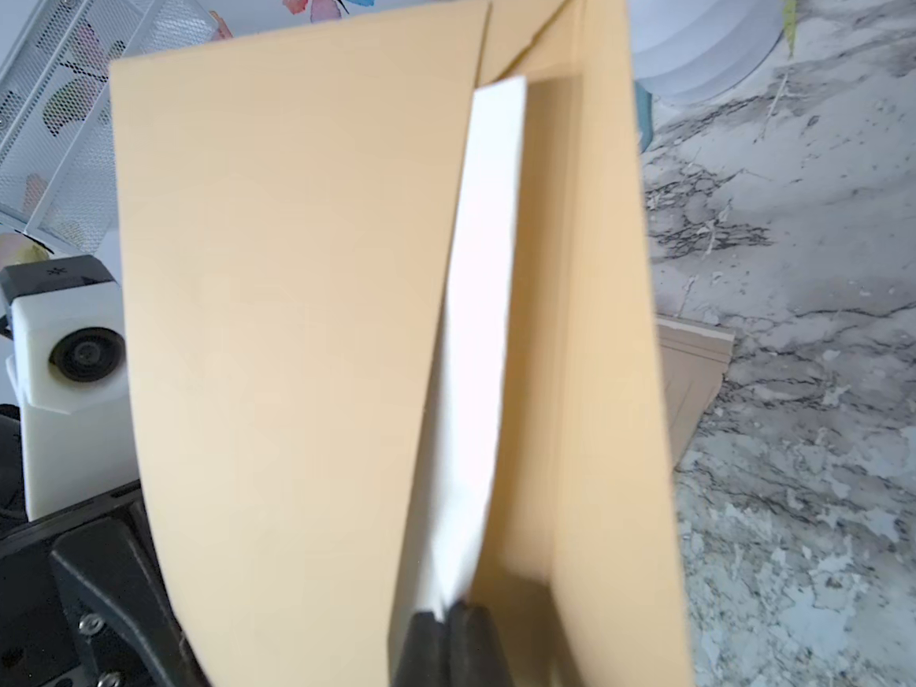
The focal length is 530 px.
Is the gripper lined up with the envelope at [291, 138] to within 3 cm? no
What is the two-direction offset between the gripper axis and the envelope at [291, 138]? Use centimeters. Left 2.7 cm; up 7.6 cm.
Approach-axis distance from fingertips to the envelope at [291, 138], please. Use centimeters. Approximately 4.1 cm.
